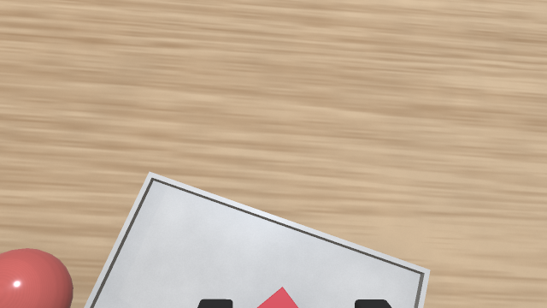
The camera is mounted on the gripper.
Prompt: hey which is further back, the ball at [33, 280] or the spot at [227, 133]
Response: spot at [227, 133]

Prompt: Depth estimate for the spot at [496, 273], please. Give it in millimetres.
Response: 312

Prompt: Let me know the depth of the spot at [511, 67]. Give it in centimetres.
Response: 38.1

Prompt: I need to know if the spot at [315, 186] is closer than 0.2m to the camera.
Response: no

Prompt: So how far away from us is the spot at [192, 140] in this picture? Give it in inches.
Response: 13.1

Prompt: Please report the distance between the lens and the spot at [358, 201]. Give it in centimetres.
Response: 32.5

